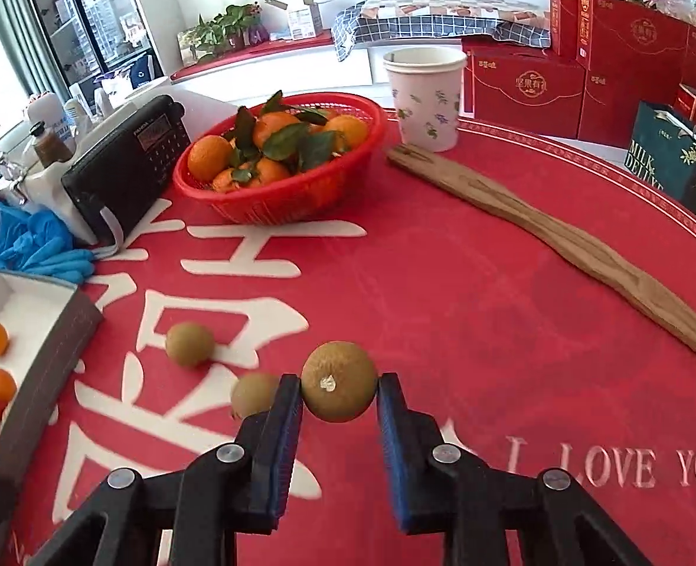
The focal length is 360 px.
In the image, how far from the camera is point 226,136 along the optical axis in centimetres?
28.3

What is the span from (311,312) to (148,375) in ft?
0.35

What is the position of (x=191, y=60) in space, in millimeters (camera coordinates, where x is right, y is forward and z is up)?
(-825, 1556, 1195)

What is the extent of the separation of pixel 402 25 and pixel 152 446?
4.717ft

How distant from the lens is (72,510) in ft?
0.44

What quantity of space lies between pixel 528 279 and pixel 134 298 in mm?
269

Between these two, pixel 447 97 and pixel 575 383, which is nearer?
pixel 575 383

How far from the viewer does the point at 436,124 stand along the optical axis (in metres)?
0.28

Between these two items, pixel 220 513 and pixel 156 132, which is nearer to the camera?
pixel 220 513

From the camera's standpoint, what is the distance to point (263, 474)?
74 mm

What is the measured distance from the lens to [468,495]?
2.52 inches

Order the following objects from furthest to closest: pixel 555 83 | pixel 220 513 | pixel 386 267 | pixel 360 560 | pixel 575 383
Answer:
pixel 555 83, pixel 386 267, pixel 575 383, pixel 360 560, pixel 220 513

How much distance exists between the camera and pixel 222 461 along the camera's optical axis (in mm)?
75

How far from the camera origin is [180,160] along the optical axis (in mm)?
263

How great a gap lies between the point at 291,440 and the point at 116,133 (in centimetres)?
32.0

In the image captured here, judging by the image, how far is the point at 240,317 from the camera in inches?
8.27

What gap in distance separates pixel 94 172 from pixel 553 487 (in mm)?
347

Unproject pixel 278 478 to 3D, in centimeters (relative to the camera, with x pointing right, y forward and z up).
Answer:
(-1.6, 7.5, -4.5)

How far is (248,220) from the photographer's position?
24.9cm

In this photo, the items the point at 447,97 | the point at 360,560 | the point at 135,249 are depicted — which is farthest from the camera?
the point at 135,249

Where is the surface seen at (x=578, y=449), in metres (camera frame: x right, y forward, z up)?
(0.104, 0.128, -0.074)

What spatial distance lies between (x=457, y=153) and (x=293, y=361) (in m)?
0.22

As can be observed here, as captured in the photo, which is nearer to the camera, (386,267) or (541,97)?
(386,267)
